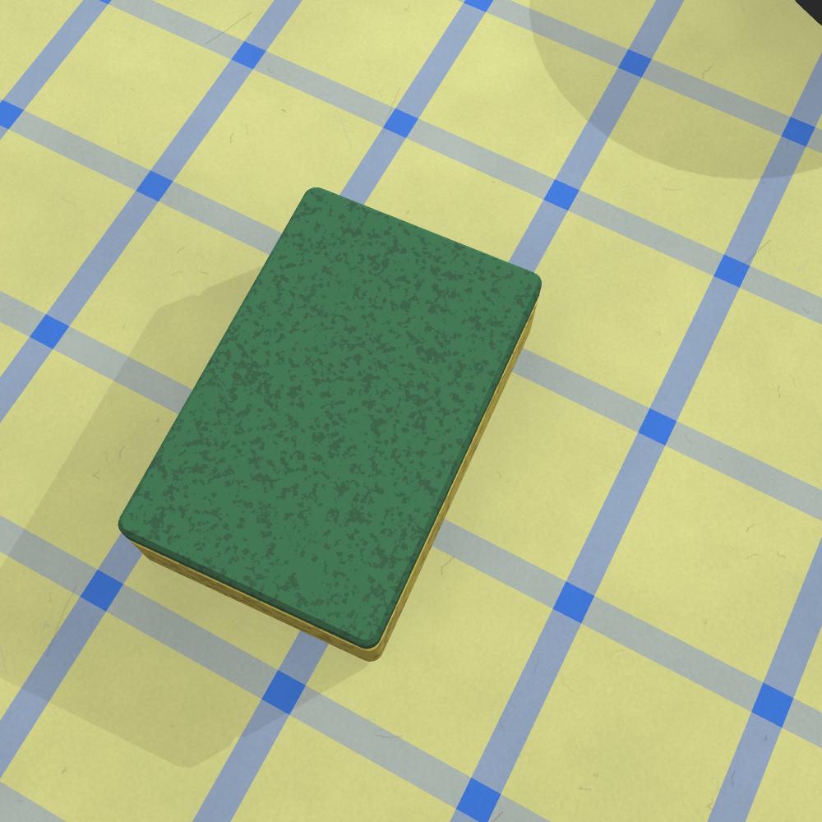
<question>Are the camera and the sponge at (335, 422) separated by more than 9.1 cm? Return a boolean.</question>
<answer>True</answer>
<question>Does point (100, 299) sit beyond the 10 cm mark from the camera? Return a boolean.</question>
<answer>True</answer>
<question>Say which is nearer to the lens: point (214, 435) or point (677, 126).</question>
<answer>Point (214, 435)</answer>
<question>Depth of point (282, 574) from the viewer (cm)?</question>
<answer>Roughly 21.4 cm</answer>
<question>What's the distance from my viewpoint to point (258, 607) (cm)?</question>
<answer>Roughly 23.0 cm</answer>
